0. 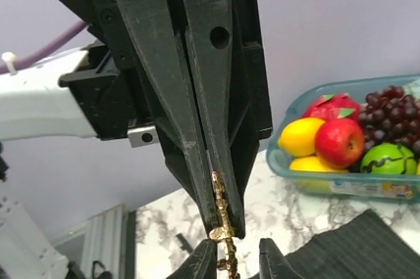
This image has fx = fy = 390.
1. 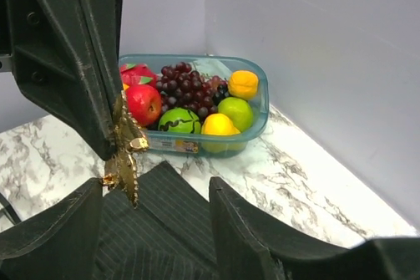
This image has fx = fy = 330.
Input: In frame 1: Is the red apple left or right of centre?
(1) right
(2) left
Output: (2)
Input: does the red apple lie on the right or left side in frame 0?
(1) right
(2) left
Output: (1)
